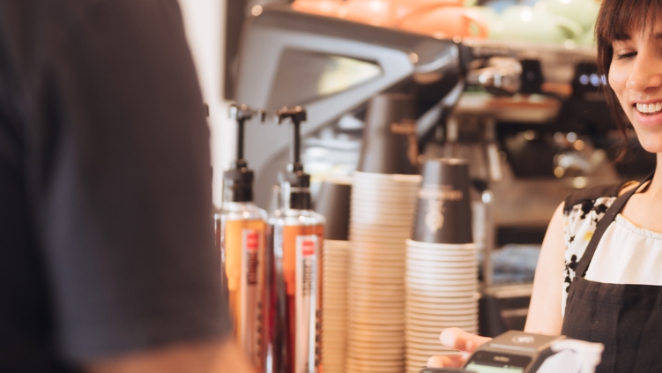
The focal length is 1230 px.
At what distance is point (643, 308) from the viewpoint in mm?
1728

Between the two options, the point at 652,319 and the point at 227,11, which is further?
the point at 227,11

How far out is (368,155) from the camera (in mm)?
2015

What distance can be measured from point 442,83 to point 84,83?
145 cm

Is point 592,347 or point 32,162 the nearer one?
point 32,162

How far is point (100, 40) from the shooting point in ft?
2.57

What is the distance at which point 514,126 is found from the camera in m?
2.61

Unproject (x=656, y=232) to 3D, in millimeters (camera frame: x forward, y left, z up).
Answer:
(1798, -484, -69)

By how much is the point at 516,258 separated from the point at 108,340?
1681mm

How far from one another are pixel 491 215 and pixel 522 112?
33 cm

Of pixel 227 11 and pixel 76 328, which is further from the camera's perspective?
pixel 227 11

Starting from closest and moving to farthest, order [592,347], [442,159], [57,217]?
[57,217] → [592,347] → [442,159]

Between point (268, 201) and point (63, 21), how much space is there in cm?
164

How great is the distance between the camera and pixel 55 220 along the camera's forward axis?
2.58 feet

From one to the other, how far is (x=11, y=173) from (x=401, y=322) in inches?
47.1

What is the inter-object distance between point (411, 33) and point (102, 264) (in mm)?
1539

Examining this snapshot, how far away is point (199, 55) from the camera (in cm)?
482

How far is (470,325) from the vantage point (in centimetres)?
189

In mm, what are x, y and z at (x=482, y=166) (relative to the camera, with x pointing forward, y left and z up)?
(2430, -302, 40)

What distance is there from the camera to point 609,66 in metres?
1.83

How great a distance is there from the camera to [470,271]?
74.0 inches

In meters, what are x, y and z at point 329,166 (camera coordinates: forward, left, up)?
(2.37, 0.00, 0.04)

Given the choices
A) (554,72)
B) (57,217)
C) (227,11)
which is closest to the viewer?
(57,217)
